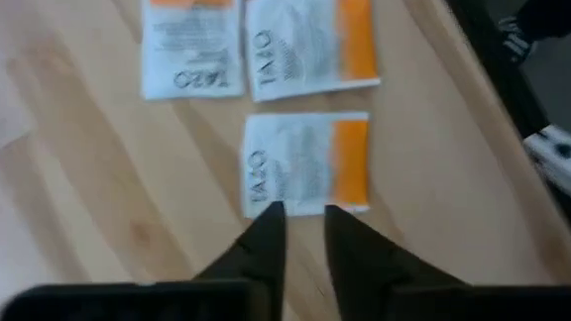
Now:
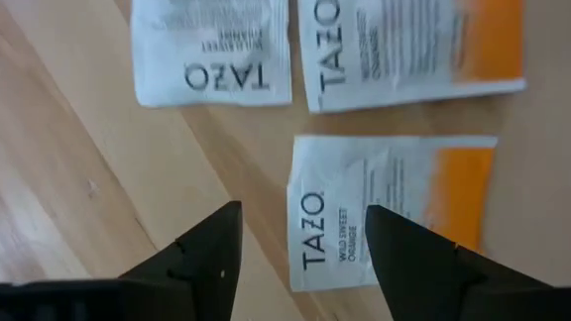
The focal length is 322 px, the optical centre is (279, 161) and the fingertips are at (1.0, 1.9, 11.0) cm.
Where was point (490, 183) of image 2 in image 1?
[368, 142]
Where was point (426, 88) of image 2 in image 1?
[324, 84]
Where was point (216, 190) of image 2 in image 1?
[192, 153]
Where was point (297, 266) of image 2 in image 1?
[248, 205]
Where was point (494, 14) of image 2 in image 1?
[358, 40]
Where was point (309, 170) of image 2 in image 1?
[255, 137]
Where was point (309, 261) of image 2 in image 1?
[256, 199]
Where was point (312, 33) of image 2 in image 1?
[254, 52]
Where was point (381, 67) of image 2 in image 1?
[295, 72]
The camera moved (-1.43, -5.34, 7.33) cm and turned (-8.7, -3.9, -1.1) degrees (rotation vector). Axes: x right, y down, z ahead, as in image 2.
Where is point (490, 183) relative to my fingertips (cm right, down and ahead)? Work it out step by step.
In image 1: (368, 142)
Lens distortion: small
With the camera's turn undone = (368, 142) rotated by (8.7, 3.9, 1.1) degrees = (395, 93)
Parallax in x = 395 − 490 = -95 px
Pixels from centre = 395 − 279 = 116 px
Depth = (focal length × move right − pixels from centre × move ahead) / parallax = (322 × (-1.43) − 116 × 7.33) / (-95) = (-460.46 − 850.28) / (-95) = -1310.74 / (-95) = 13.8 cm
Right of the camera = (x − centre x) × depth / focal length = (490 − 279) × 13.8 / 322 = 9.0 cm
Down from the camera = (y − centre y) × depth / focal length = (183 − 161) × 13.8 / 322 = 0.9 cm
Offset = (right, down, depth) − fingertips = (9.0, 0.9, 13.8) − (1.0, 1.9, 11.0) = (8.0, -1.0, 2.8) cm
Between the fingers? no
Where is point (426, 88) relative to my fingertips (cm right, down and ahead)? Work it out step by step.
In image 1: (324, 84)
Lens distortion: small
With the camera's turn undone = (324, 84) rotated by (8.7, 3.9, 1.1) degrees = (352, 30)
Parallax in x = 352 − 426 = -74 px
Pixels from centre = 352 − 279 = 73 px
Depth = (focal length × move right − pixels from centre × move ahead) / parallax = (322 × (-1.43) − 73 × 7.33) / (-74) = (-460.46 − 535.09) / (-74) = -995.55 / (-74) = 13.5 cm
Right of the camera = (x − centre x) × depth / focal length = (426 − 279) × 13.5 / 322 = 6.2 cm
Down from the camera = (y − centre y) × depth / focal length = (88 − 161) × 13.5 / 322 = -3.1 cm
Offset = (right, down, depth) − fingertips = (6.2, -3.1, 13.5) − (1.0, 1.9, 11.0) = (5.2, -5.0, 2.5) cm
Between the fingers? no
